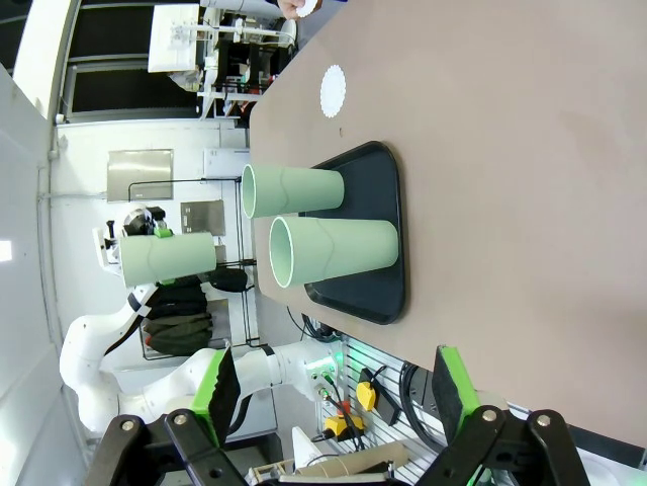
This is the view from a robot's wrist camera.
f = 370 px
Please report the distance between the lens and the spot at (235,264). Measure in metres. Answer in a sentence. -> The spot at (235,264) sits about 4.250m away.
camera to the spot at (412,413) distance pls
Measure in metres. Tell me briefly. -> Somewhere near 0.699m.
Distance of the spot at (136,366) from the lens? Measure in metres. Tell me briefly. -> Depth: 3.780m.
